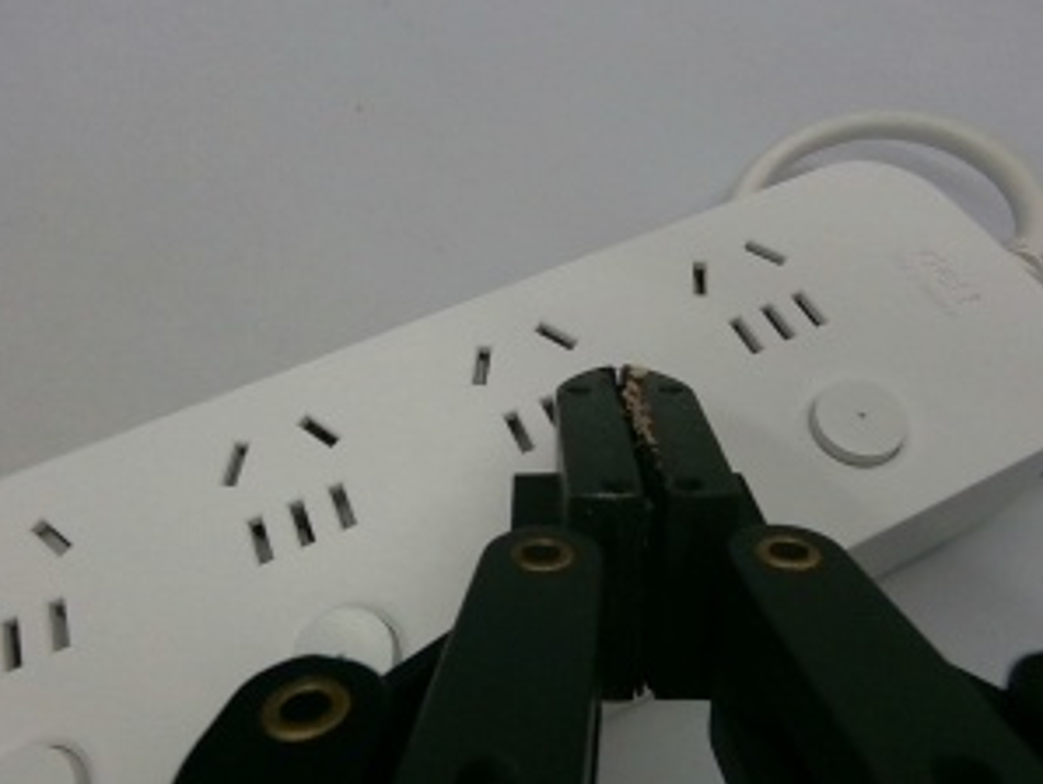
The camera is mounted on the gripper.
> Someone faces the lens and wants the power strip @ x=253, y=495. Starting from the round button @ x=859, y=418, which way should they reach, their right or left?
right
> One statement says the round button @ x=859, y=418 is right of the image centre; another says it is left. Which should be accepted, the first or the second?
the first
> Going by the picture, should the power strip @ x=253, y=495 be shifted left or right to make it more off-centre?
left
